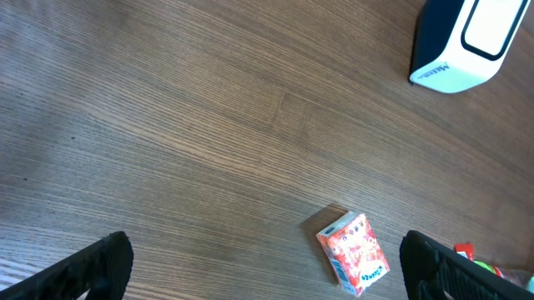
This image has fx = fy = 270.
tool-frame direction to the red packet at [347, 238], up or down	down
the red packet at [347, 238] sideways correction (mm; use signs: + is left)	-81
